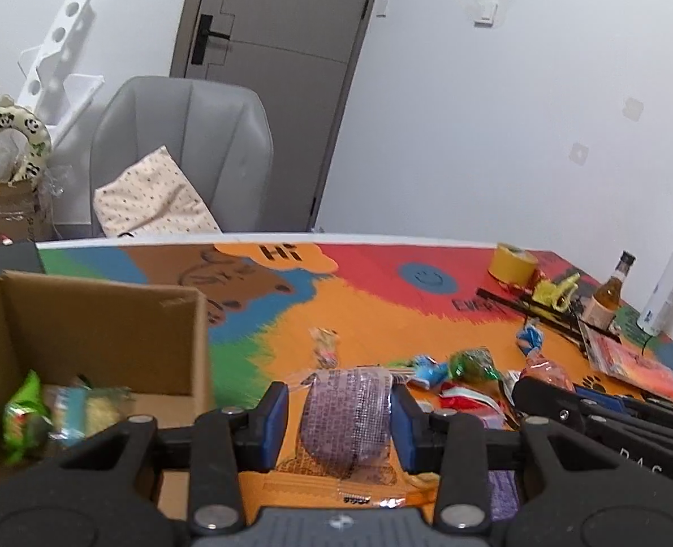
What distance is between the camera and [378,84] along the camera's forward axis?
1.78 metres

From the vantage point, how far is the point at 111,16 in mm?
1351

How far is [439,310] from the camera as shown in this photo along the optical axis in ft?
1.78

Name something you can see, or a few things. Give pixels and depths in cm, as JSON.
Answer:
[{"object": "yellow tape roll", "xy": [512, 266], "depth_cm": 67.0}, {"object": "grey chair", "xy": [186, 153], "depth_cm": 103.5}, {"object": "purple snack packet", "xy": [347, 419], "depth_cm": 13.4}, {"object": "open cardboard box", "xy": [107, 311], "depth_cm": 25.3}, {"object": "white bottle", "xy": [669, 283], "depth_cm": 63.7}, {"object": "pale packet", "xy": [87, 410], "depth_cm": 23.4}]

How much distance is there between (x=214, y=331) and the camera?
0.40 m

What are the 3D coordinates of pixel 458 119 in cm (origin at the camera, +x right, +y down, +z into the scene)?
(41.9, -53.8, 135.0)

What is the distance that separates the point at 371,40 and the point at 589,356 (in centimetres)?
182.2

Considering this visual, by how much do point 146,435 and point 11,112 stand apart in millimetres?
1619

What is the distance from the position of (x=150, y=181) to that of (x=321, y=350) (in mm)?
772

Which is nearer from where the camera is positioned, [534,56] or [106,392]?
[106,392]

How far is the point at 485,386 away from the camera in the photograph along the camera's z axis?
1.369 feet

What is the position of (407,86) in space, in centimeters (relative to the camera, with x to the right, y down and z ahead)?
(28.9, -77.1, 159.6)

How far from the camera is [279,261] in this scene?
1.814ft

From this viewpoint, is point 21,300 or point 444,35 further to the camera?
point 444,35

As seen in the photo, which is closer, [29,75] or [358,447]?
[358,447]

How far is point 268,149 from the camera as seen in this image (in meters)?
1.02

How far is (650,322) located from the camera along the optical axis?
675 millimetres

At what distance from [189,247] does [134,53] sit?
1.50 m
